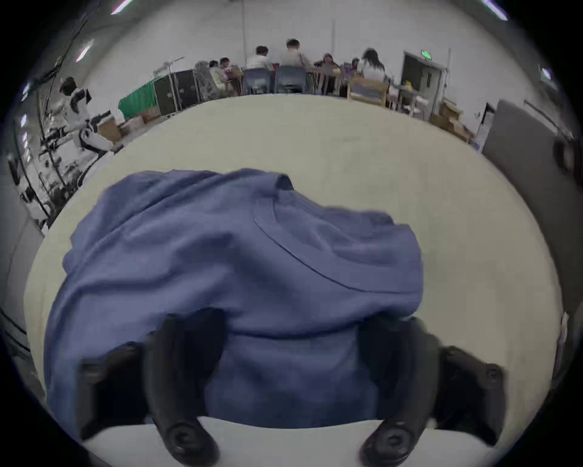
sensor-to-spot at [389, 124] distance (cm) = 43.0
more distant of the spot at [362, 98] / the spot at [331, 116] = spot at [362, 98]
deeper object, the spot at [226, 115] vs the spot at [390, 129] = spot at [226, 115]
